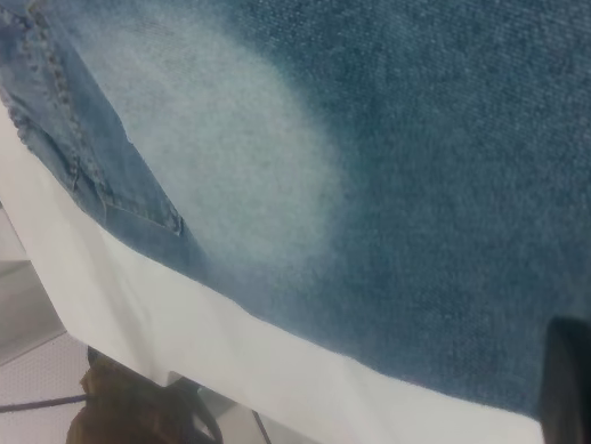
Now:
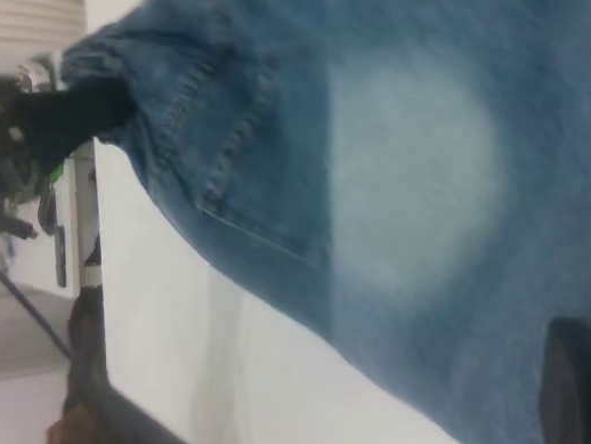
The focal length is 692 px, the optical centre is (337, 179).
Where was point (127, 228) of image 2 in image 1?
[8, 183]
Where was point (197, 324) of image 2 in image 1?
[89, 258]
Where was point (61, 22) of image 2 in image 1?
out of view
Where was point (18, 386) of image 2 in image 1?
[47, 352]
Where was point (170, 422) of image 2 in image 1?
[116, 357]
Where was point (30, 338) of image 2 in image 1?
[41, 306]
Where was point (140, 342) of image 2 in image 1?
[67, 290]
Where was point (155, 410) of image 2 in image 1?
[103, 349]
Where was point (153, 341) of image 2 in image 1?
[73, 286]
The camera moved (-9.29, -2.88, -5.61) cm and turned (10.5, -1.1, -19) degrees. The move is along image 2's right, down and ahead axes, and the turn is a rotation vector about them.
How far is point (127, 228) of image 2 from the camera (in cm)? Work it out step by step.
In image 1: (8, 183)
Lens distortion: small
Without the rotation = (8, 183) rotated by (-10.5, 1.1, 19) degrees = (19, 203)
Disparity in x = 19 - 127 = -108 px
Pixels from centre = 19 - 337 = -318 px
Depth = (focal length × move right - pixels from centre × move ahead) / disparity = (692 × (-9.29) - (-318) × (-5.61)) / (-108) = (-6428.68 - 1783.98) / (-108) = -8212.66 / (-108) = 76.0 cm
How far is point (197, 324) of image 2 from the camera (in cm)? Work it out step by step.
In image 1: (89, 258)
Lens distortion: small
Without the rotation = (89, 258) rotated by (-10.5, 1.1, 19) degrees = (64, 301)
Disparity in x = 64 - 197 = -133 px
Pixels from centre = 64 - 337 = -273 px
Depth = (focal length × move right - pixels from centre × move ahead) / disparity = (692 × (-9.29) - (-273) × (-5.61)) / (-133) = (-6428.68 - 1531.53) / (-133) = -7960.21 / (-133) = 59.9 cm
